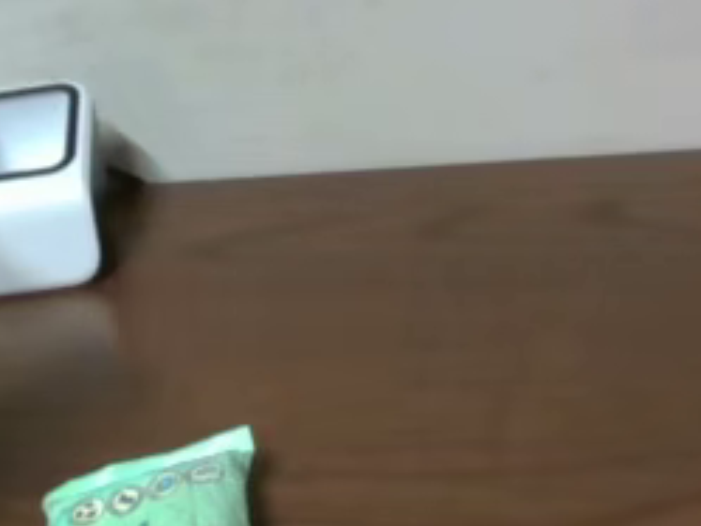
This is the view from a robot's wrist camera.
Okay, the spot at pixel (423,88) versus the spot at pixel (617,473): which one's closer to the camera?
The spot at pixel (617,473) is closest.
How far does the spot at pixel (378,201) lie from the point of view of this shot?
581 mm from the camera.
Estimate the camera's range to the spot at pixel (164,471).
It's about 330 mm away.
Say the depth of the spot at pixel (190,434).
Looks like 387 mm.
So how far away from us is the spot at pixel (491,187) in this picture?
Looks like 584 mm.
I'd like the distance from the camera to the spot at pixel (564,97).
599 mm from the camera.
how far is the spot at pixel (617,473) from the spot at pixel (564,97) in real life
About 306 mm apart.
